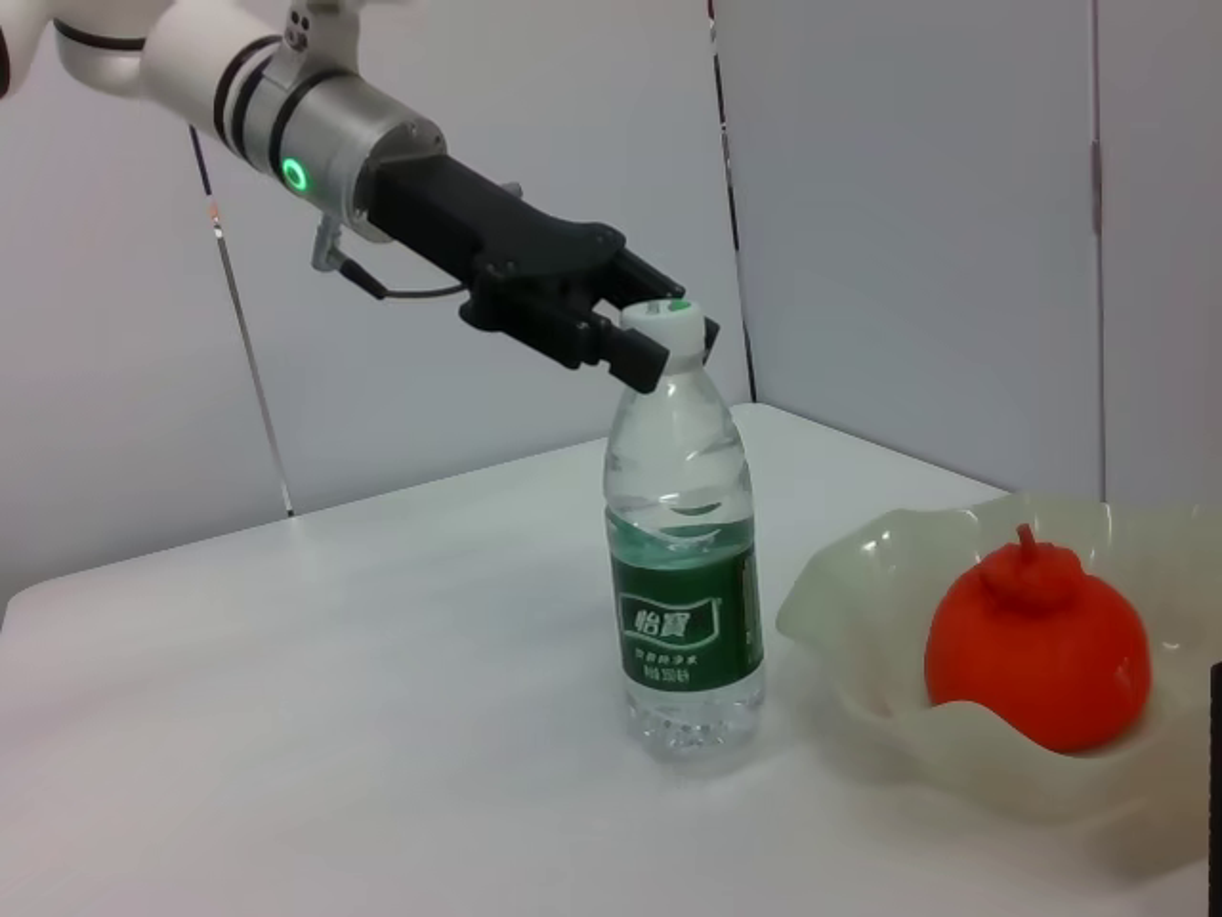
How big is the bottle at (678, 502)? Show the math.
Real span ≈ 18.8 cm
Edges: (662, 303), (700, 756)
Span in the image = √((700 − 662)² + (756 − 303)²) = 455 px
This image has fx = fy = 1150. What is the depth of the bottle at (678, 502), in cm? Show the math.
Depth = focal length × real span / span in the image = 1150 × 18.8 / 455 = 47.5 cm
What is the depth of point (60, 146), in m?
0.763
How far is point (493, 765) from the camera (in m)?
0.507
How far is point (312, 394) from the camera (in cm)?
86.9
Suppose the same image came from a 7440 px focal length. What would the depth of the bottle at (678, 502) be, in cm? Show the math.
Depth = focal length × real span / span in the image = 7440 × 18.8 / 455 = 307.4 cm
